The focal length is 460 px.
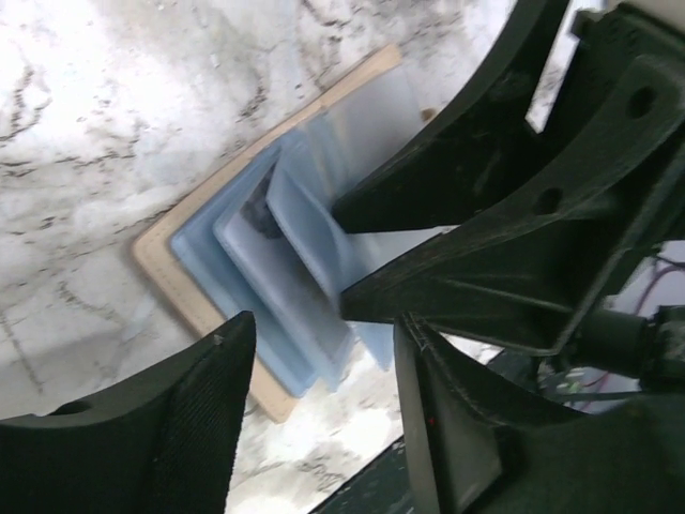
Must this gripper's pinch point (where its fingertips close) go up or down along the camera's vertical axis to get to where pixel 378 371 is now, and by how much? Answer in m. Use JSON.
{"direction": "down", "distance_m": 0.045}

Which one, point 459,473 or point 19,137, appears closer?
point 459,473

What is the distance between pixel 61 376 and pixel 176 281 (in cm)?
4.7

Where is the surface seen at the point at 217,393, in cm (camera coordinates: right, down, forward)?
(-2.6, 2.9, 9.7)

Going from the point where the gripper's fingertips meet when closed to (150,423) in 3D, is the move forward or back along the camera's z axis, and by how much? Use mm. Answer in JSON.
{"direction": "back", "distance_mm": 82}

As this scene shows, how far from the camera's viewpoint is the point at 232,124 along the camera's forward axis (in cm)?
17.8

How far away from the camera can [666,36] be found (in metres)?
0.134

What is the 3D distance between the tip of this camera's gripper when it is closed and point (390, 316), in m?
0.032

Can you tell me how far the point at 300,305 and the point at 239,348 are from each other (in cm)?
7.6

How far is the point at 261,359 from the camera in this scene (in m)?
0.192

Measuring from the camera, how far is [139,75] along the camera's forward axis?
0.499 ft

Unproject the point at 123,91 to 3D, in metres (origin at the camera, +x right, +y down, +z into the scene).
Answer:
(-0.070, -0.053, 0.149)

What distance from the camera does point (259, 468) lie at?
212mm

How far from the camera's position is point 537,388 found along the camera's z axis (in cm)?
43.1

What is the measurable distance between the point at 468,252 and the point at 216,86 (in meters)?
0.109

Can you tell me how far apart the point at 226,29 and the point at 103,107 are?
55 mm

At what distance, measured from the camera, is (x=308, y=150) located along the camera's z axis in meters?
0.196

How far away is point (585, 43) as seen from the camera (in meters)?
0.164

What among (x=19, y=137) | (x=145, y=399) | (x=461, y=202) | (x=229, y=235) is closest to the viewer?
(x=145, y=399)

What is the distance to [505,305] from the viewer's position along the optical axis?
17.1cm

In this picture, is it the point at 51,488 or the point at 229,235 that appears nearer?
the point at 51,488

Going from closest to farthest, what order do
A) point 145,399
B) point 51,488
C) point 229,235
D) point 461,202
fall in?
point 51,488
point 145,399
point 229,235
point 461,202

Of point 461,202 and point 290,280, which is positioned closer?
point 290,280

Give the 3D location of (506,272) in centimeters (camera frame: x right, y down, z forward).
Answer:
(5.7, 0.5, 15.9)

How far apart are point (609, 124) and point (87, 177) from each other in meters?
0.153

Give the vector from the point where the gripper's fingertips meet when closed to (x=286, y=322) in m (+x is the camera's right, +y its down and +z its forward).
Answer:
(-0.017, 0.007, 0.041)

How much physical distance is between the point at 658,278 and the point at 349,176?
0.657 metres
